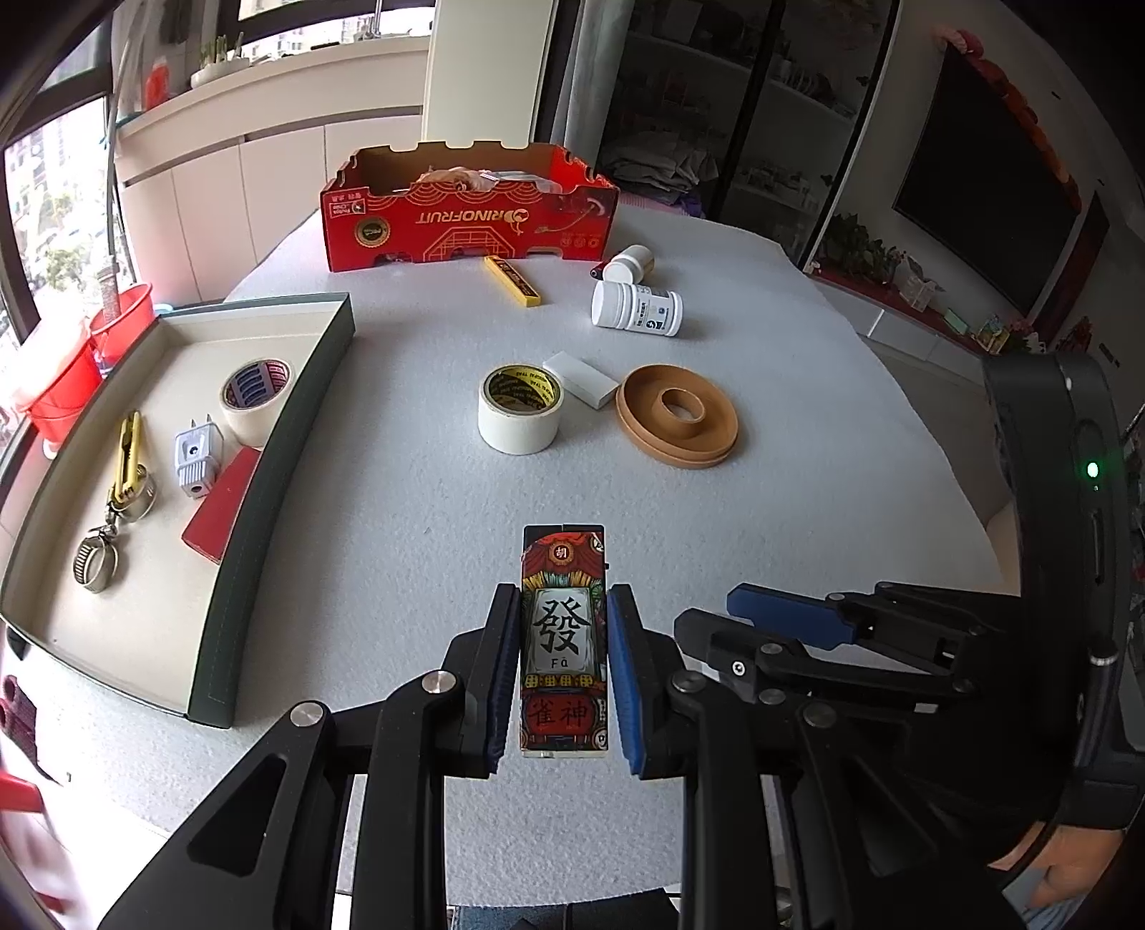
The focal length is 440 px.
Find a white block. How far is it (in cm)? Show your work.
Location: (581, 377)
Opposite edges: (546, 360), (613, 400)
Apparent size = √((613 - 546)² + (400 - 360)²) = 78 px
Physical size ≈ 5.3 cm
Distance from the camera = focal length × physical size / apparent size = 440 × 5.3 / 78 = 29.9 cm
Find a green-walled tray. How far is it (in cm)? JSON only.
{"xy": [272, 457], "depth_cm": 18.7}
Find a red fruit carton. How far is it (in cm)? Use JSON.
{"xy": [468, 214], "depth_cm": 34.8}
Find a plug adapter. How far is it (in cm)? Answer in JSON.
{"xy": [195, 457], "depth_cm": 18.4}
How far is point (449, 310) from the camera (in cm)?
32.9
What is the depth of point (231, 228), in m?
0.878
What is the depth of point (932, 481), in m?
0.313
